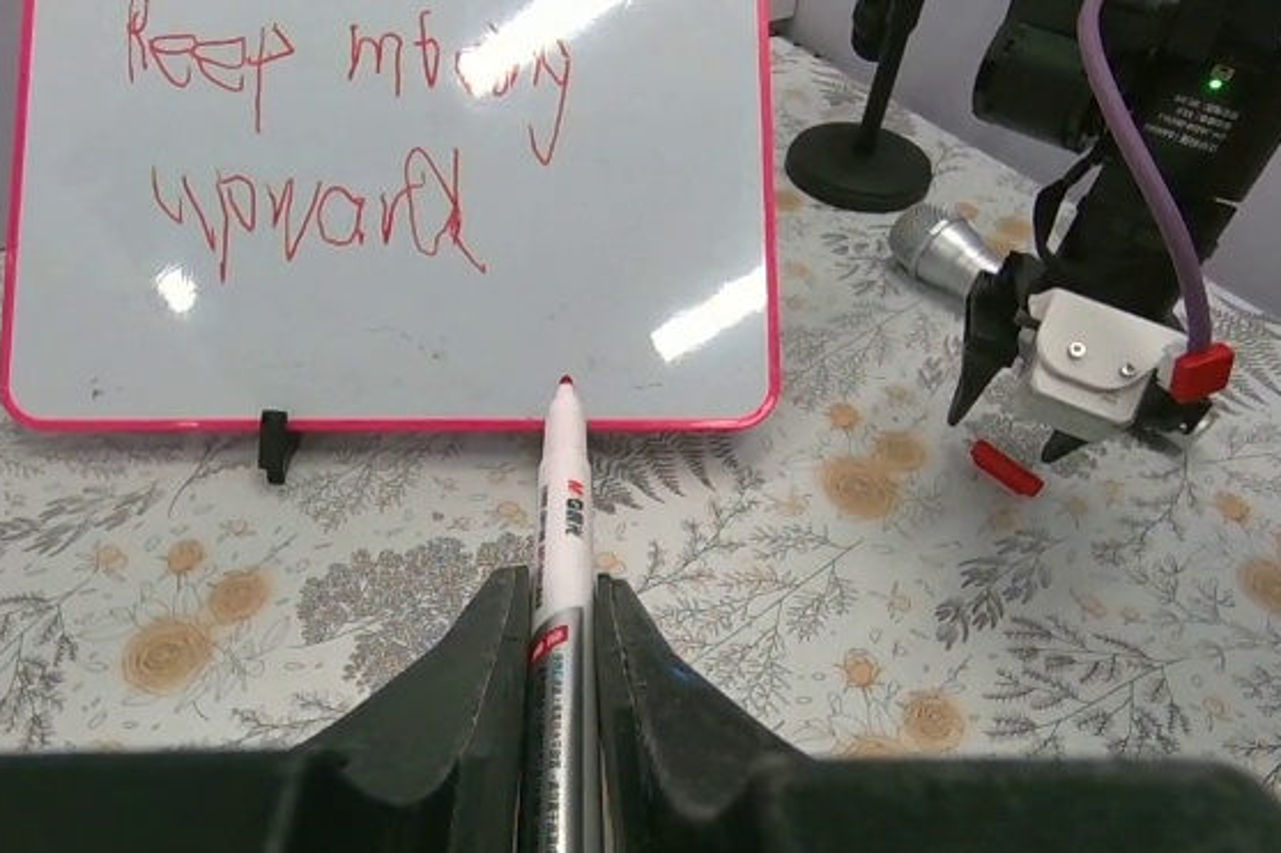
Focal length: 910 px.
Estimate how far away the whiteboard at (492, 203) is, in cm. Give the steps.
Actual size ≈ 41.8 cm
Opposite edges: (12, 203), (773, 203)
Size in pixels = 773 − 12 = 761 px
Distance = focal length × actual size / size in pixels = 910 × 41.8 / 761 = 50.0 cm
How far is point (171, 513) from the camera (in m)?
0.469
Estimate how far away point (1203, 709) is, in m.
0.420
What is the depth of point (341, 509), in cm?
47.5
